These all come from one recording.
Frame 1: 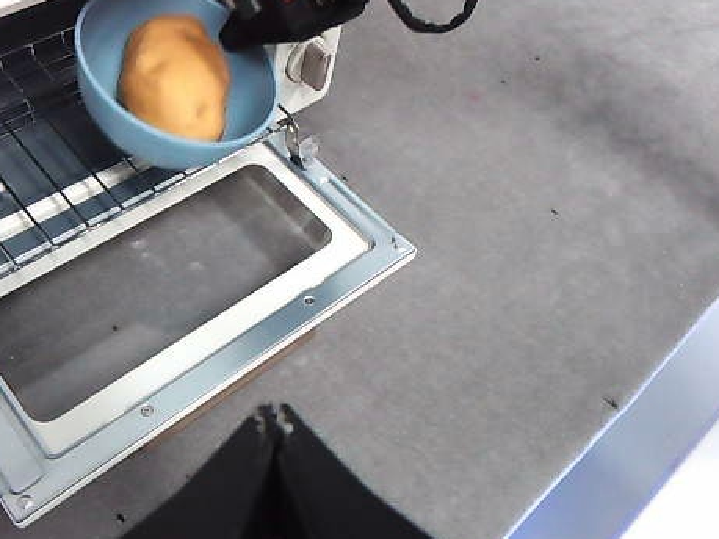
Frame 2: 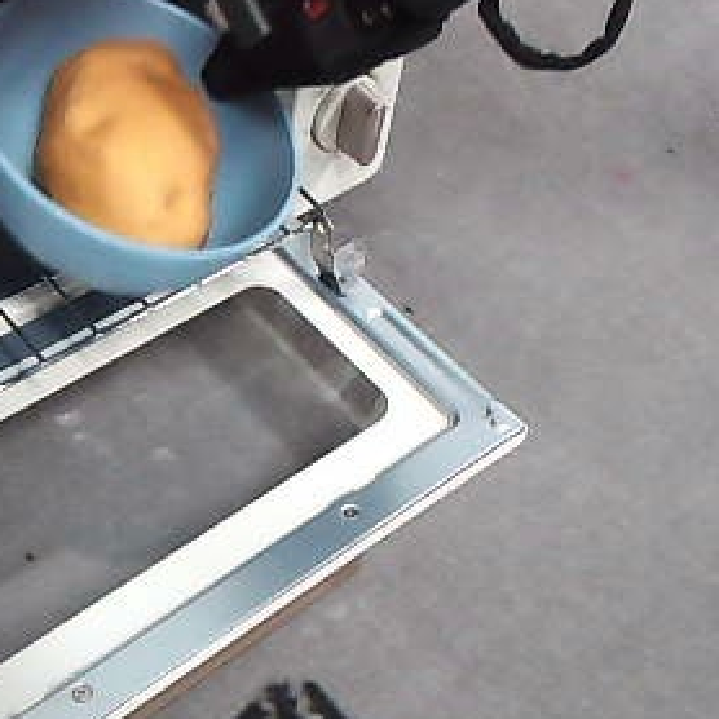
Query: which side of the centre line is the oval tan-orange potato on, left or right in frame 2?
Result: Left
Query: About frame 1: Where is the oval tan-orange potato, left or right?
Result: Left
